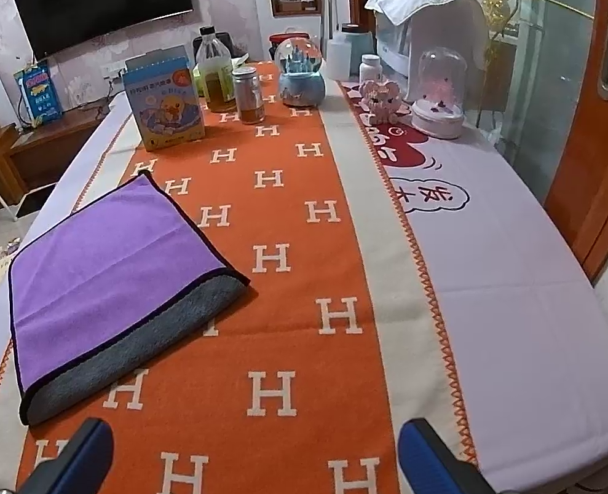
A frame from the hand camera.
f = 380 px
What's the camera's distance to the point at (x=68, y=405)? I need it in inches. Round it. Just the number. 12
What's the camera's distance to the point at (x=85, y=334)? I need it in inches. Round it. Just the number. 15
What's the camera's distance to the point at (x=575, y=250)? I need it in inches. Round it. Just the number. 18
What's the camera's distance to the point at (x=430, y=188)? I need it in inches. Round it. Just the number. 22
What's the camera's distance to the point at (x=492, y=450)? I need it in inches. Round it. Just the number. 11
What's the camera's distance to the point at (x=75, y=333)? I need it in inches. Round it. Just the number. 15
